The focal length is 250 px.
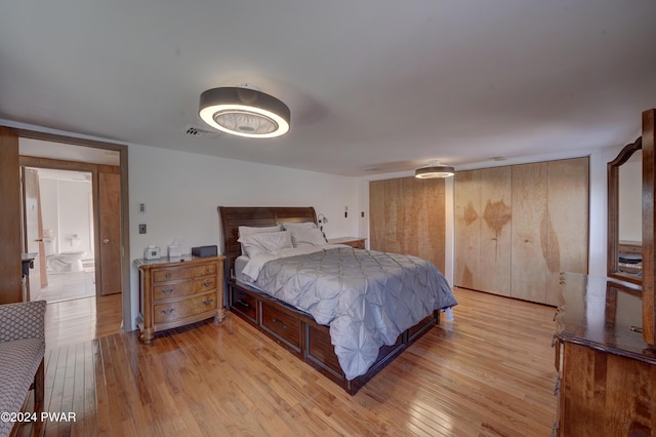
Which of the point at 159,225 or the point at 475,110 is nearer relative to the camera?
the point at 475,110

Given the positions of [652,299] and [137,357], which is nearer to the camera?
[652,299]

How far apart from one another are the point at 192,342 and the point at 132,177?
209 cm

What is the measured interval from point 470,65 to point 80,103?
2813 millimetres

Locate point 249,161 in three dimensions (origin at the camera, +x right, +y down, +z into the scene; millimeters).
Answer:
(-1289, -935, 4098)

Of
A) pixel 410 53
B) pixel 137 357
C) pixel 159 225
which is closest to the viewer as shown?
pixel 410 53

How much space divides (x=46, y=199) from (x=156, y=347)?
6806 mm

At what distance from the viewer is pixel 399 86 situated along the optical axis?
169 centimetres

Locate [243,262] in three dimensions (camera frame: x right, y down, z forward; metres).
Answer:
(-1.16, 0.60, 3.41)

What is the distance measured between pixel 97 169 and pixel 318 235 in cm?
382

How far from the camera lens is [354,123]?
240cm

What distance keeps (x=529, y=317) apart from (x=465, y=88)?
10.8 ft

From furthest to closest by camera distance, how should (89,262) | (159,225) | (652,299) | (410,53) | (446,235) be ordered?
(89,262) > (446,235) > (159,225) > (410,53) > (652,299)

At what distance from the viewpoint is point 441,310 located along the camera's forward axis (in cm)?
330

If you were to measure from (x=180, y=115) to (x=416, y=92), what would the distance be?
77.9 inches

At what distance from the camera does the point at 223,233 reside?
371 centimetres

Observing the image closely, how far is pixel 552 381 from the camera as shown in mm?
2078

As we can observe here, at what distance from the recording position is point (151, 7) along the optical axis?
1.04 meters

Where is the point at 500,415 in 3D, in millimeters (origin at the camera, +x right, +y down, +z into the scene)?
(1202, 1373, 1734)

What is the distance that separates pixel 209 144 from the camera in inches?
122

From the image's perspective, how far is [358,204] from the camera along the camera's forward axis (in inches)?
247

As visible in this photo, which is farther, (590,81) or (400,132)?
(400,132)

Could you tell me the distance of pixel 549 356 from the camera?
245cm
